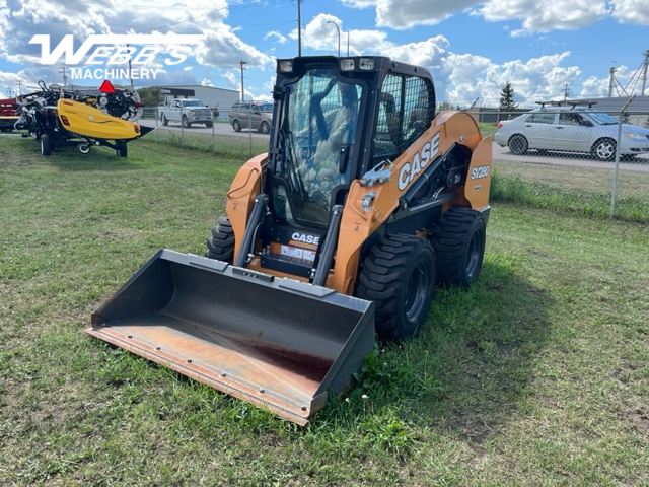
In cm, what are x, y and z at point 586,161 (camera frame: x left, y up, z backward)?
(-668, 208, -1402)

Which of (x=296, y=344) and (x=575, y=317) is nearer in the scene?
(x=296, y=344)

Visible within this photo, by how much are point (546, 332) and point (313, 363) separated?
2190 mm

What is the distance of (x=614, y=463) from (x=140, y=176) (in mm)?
11268

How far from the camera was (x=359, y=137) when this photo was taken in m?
4.37

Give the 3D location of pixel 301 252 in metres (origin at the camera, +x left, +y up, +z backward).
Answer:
(0.19, -0.07, -4.57)

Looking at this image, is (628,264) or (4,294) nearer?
(4,294)

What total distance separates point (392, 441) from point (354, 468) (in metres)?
0.31

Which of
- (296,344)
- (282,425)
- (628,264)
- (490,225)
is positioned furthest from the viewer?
(490,225)

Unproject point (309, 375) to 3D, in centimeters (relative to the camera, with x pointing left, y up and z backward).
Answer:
(10, -87, -362)

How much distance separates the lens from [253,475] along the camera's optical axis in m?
2.82

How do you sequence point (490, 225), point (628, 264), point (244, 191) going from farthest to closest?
1. point (490, 225)
2. point (628, 264)
3. point (244, 191)

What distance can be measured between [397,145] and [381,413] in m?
2.45

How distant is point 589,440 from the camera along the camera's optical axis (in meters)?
3.23

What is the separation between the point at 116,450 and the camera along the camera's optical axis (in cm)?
297

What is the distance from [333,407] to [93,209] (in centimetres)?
681

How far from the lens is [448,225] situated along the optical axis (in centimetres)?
546

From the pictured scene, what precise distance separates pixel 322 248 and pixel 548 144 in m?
12.8

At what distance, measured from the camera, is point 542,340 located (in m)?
4.56

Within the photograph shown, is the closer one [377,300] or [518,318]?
[377,300]

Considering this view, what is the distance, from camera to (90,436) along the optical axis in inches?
122

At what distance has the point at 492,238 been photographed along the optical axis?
26.0ft

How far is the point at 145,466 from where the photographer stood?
2.88 meters
